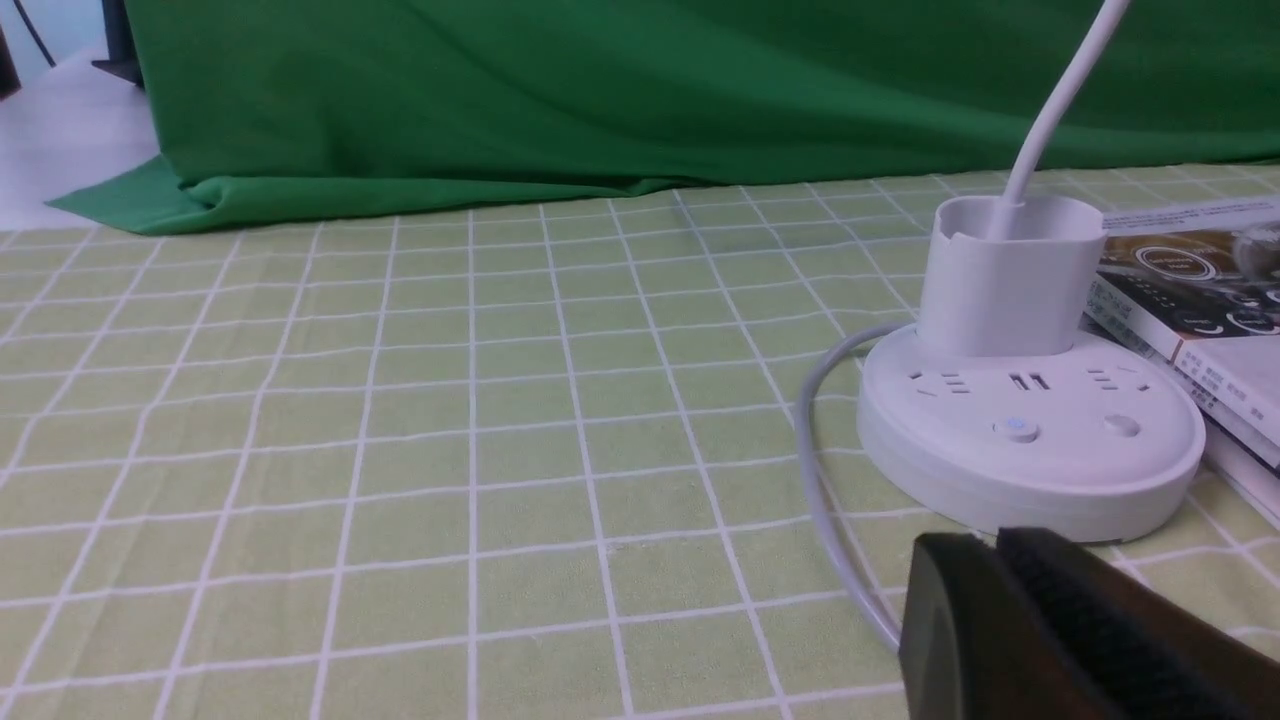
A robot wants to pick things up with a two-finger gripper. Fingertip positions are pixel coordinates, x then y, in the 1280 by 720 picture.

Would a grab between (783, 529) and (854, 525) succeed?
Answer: Yes

